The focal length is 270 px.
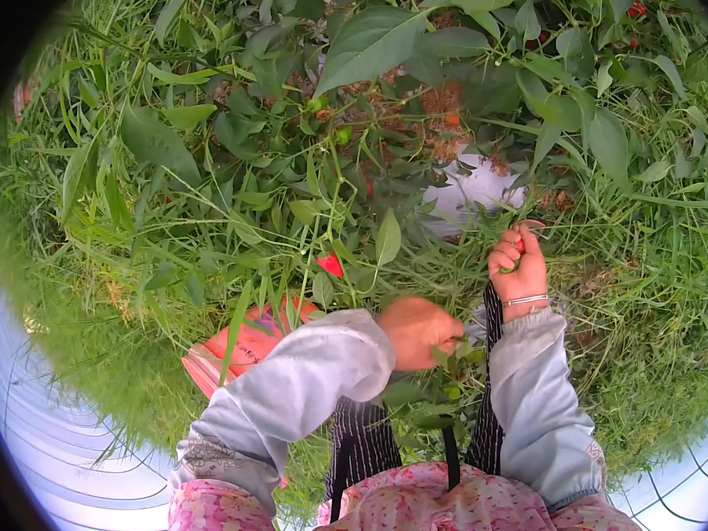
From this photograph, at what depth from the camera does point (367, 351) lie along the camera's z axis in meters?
0.24

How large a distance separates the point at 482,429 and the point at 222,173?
546 millimetres

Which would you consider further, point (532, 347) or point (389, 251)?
point (389, 251)

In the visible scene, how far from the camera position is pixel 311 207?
0.892 ft

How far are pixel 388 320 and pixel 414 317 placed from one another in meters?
0.03

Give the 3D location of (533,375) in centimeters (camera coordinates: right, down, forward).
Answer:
(19.9, 12.5, 23.7)

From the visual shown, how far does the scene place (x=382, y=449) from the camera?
424mm

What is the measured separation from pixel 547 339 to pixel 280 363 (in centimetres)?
28.5

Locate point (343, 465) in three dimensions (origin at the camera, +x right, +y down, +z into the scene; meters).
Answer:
(-0.029, 0.367, 0.399)

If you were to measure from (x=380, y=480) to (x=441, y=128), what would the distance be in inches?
25.98

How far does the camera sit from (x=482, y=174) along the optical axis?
47.2 centimetres

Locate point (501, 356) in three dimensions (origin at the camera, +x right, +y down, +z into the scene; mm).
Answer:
(172, 109, 272)

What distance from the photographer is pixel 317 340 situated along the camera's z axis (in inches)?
10.64

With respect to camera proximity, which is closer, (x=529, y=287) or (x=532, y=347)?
(x=532, y=347)

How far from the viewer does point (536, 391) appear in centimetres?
22.6

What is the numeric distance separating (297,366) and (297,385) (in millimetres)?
19

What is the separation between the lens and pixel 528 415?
0.22 m

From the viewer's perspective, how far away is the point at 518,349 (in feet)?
0.83

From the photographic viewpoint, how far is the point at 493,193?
482 millimetres

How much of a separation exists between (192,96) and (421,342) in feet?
1.42
